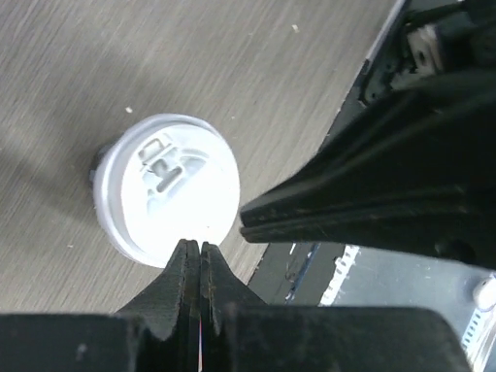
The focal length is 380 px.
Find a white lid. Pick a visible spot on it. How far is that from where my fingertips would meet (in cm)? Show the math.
Where the fingertips would meet: pixel (198, 247), depth ≈ 14.9 cm
White lid: pixel (170, 188), depth ≈ 21.7 cm
Ahead = object depth − fingertip depth = 21.7 − 14.9 = 6.8 cm
Right of the fingertips ≈ -1.7 cm
Down from the fingertips ≈ -2.5 cm
Straight-line distance = √(ahead² + right² + down²) = √(6.8² + (-1.7)² + (-2.5)²) = 7.4 cm
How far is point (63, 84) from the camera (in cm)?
27.2
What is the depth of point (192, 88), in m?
0.322
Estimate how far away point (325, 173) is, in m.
0.146
